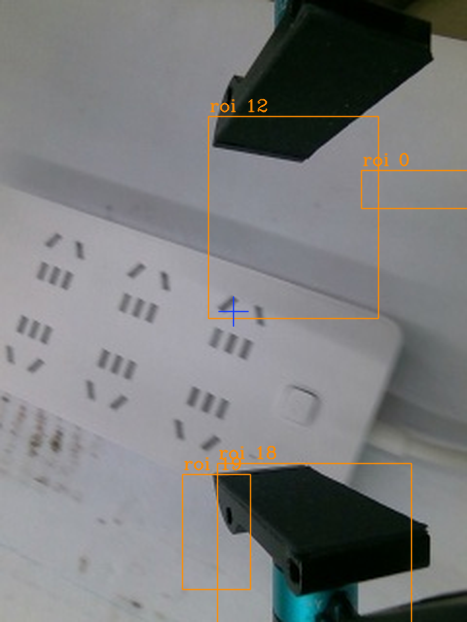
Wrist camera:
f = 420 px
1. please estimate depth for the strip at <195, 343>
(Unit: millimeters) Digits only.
169
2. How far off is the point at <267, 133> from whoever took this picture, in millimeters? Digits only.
102
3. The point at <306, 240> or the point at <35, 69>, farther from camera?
point at <35, 69>
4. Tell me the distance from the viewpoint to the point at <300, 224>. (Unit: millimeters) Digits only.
198
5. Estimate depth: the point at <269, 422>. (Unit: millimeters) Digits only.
159
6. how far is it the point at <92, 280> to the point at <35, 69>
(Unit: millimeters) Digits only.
138
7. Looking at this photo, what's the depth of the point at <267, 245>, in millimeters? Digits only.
200
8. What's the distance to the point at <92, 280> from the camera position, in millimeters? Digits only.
182
